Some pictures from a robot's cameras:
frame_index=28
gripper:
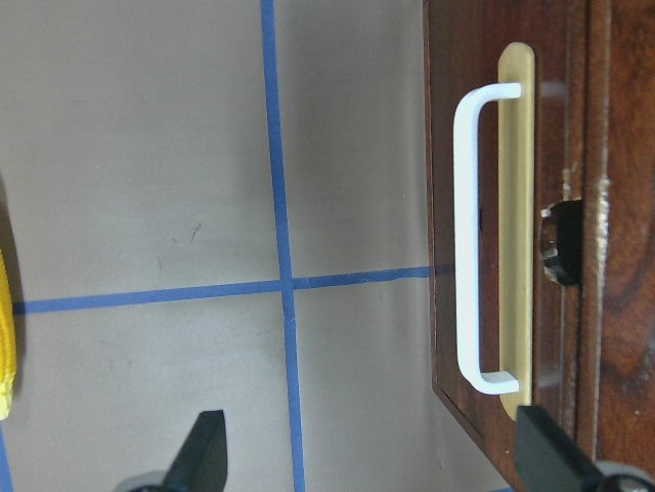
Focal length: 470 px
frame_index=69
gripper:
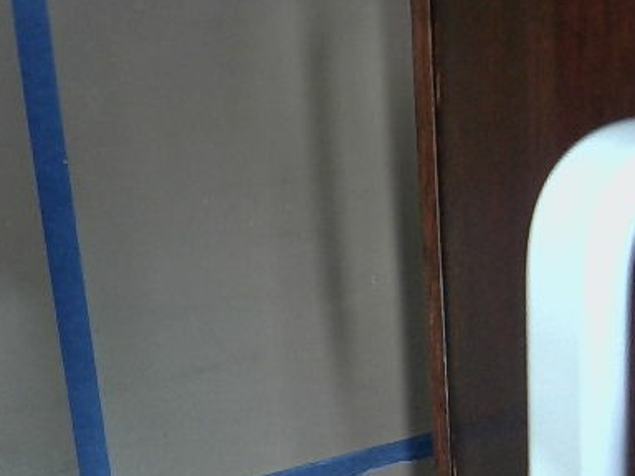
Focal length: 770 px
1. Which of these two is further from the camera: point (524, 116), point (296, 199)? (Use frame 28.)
point (296, 199)
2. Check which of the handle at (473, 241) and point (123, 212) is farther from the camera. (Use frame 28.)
point (123, 212)
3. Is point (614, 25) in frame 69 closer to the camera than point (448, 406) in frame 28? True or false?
true
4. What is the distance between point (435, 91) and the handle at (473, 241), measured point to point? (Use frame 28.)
16.1 centimeters
